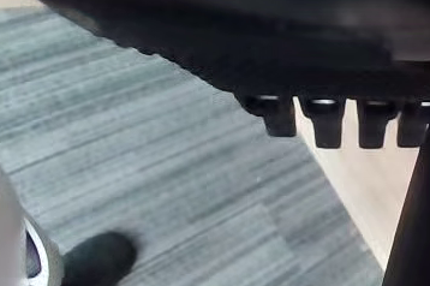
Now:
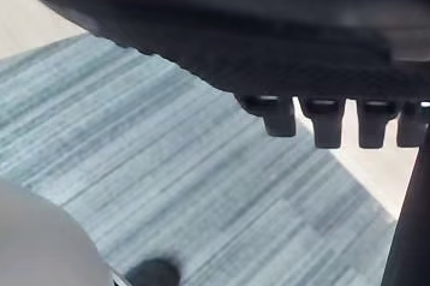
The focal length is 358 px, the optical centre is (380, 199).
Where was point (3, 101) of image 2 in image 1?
[8, 47]
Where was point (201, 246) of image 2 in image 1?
[165, 234]
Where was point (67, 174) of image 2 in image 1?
[52, 132]
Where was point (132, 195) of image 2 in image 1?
[110, 167]
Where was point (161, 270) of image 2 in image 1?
[119, 249]
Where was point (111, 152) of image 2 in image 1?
[101, 120]
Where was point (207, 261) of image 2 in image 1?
[167, 250]
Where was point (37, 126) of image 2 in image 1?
[35, 79]
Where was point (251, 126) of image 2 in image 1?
[248, 126]
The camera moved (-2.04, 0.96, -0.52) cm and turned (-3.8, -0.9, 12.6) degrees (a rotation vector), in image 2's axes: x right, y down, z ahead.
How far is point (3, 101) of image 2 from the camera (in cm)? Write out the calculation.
Same point in image 1: (8, 47)
Lens distortion: small
Without the rotation = (8, 47) rotated by (3.8, 0.9, -12.6) degrees = (-16, 107)
Disparity in x = -16 - 3 = -19 px
Pixels from centre = -16 - 380 = -396 px
Depth = (focal length * move right - pixels from centre * move ahead) / disparity = (358 * (-2.04) - (-396) * (-0.52)) / (-19) = (-730.32 - 205.92) / (-19) = -936.24 / (-19) = 49.3 cm
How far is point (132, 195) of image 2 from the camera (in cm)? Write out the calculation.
Same point in image 1: (110, 167)
Lens distortion: small
Without the rotation = (110, 167) rotated by (3.8, 0.9, -12.6) degrees = (115, 202)
Disparity in x = 115 - 132 = -17 px
Pixels from centre = 115 - 380 = -265 px
Depth = (focal length * move right - pixels from centre * move ahead) / disparity = (358 * (-2.04) - (-265) * (-0.52)) / (-17) = (-730.32 - 137.8) / (-17) = -868.12 / (-17) = 51.1 cm
